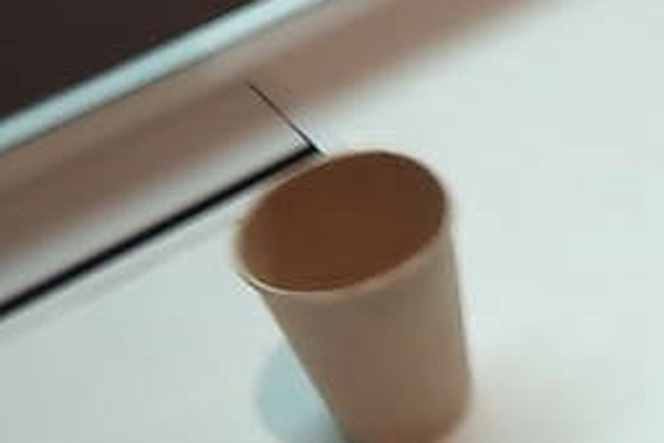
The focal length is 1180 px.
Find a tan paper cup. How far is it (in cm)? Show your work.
Position in the image: (342, 251)
Edges: (303, 170), (459, 413)
Apparent span = √((459 − 303)² + (413 − 170)²) = 289 px
Real span ≈ 10.3 cm
Distance = focal length × real span / apparent span = 1180 × 10.3 / 289 = 42.1 cm
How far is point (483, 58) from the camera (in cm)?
62.5
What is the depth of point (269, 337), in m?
0.485
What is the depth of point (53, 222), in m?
0.579
